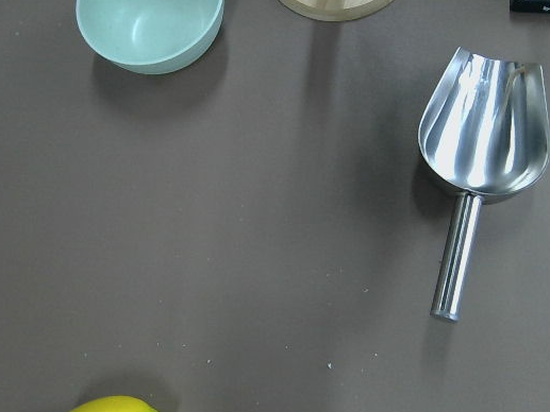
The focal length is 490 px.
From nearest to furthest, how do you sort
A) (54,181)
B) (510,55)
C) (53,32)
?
(510,55)
(54,181)
(53,32)

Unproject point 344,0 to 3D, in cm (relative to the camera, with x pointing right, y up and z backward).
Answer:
(6.4, 19.2, -45.5)

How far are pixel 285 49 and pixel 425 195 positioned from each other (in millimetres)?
188

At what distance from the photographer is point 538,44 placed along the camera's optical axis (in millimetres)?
431

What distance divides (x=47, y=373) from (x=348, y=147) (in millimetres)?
321

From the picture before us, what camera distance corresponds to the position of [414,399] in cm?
37.6

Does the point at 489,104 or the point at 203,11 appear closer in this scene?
the point at 489,104

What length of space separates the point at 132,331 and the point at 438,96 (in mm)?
321

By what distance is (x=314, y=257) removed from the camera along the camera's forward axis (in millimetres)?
412

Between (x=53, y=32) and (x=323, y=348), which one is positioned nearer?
(x=323, y=348)

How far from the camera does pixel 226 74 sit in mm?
464

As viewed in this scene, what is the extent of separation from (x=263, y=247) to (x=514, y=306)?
204mm

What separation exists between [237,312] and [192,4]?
0.979 feet

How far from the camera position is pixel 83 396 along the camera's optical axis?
0.409 metres

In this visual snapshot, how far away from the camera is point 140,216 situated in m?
0.441

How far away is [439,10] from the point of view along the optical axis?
45.2 cm

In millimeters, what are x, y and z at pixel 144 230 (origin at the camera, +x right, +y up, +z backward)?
(-116, -22, -437)

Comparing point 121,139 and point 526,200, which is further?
point 121,139

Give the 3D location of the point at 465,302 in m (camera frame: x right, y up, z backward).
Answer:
(0.150, -0.076, -0.388)

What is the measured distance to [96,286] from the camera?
0.430 meters

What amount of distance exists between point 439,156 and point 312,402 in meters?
0.217

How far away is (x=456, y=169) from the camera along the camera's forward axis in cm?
38.5

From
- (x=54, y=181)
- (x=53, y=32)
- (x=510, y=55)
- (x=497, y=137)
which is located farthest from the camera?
(x=53, y=32)
